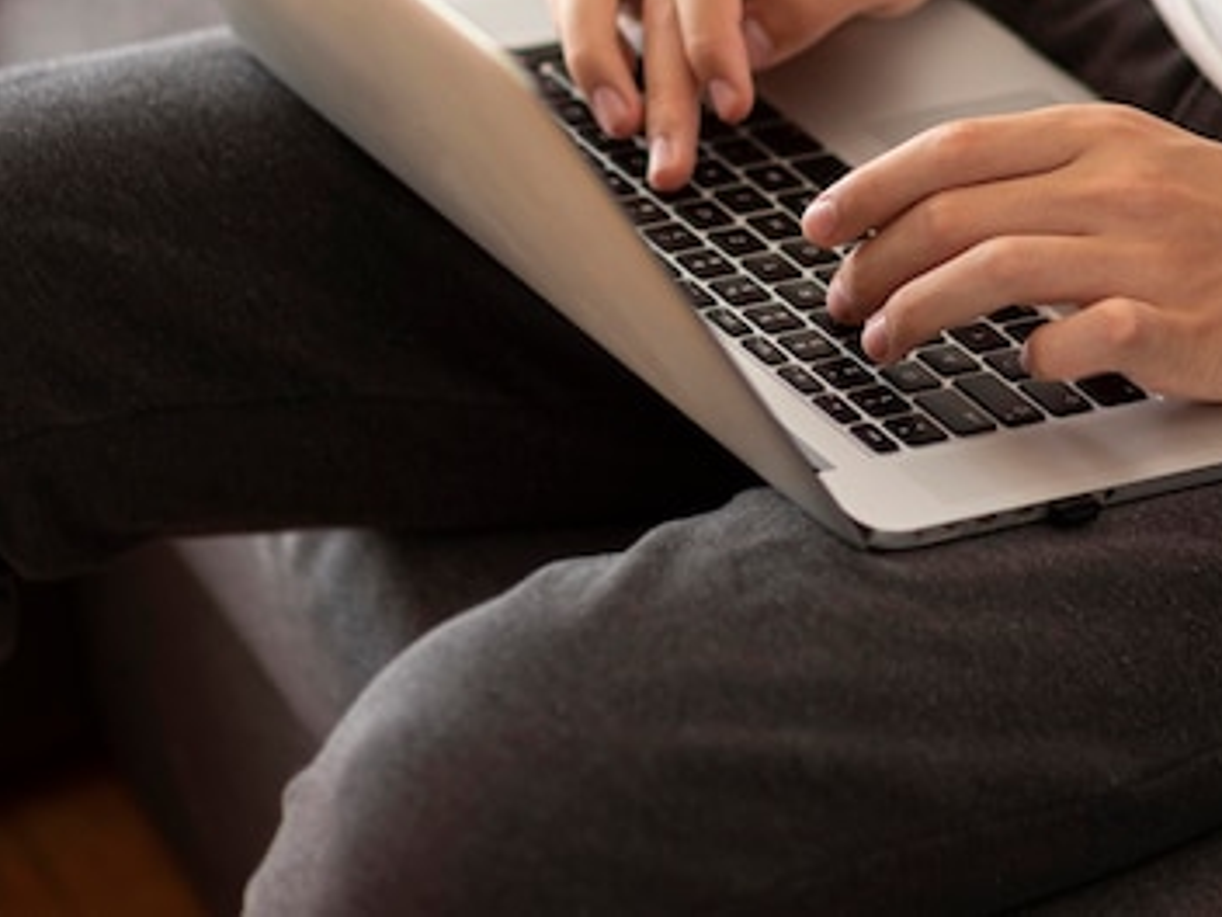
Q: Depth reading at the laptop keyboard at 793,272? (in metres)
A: 1.31 m
